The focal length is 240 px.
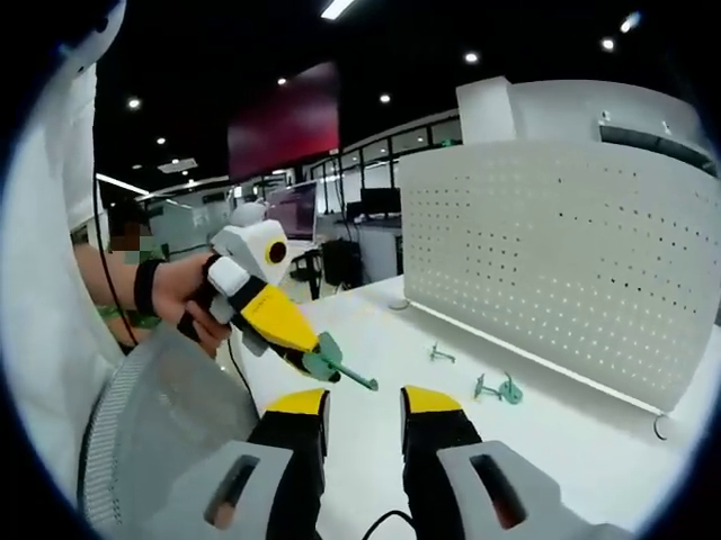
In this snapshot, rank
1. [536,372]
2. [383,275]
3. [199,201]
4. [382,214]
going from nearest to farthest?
1. [536,372]
2. [383,275]
3. [382,214]
4. [199,201]

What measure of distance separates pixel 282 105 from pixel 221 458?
3.001 feet

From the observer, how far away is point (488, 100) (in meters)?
1.85

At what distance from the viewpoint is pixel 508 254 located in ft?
1.16

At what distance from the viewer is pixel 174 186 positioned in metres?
4.16

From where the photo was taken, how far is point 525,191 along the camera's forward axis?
0.972 ft

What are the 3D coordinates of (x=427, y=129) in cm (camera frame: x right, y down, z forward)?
(108.4, -255.1, 342.0)

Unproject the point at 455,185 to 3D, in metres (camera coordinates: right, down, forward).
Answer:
(0.176, -0.179, 0.410)

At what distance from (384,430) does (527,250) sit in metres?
0.34

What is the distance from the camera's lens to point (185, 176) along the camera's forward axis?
13.760ft

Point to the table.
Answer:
(563, 439)

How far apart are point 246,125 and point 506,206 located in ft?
3.14

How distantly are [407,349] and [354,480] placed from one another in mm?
271

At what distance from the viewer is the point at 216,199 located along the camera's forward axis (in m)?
4.70

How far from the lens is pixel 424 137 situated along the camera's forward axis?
3.57 meters

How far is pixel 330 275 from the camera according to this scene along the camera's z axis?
9.792ft

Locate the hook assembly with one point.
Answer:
(338, 366)

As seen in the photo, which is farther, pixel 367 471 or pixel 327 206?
pixel 327 206

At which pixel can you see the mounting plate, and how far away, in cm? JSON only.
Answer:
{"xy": [552, 248], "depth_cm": 28.1}

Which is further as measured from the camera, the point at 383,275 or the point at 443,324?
the point at 383,275
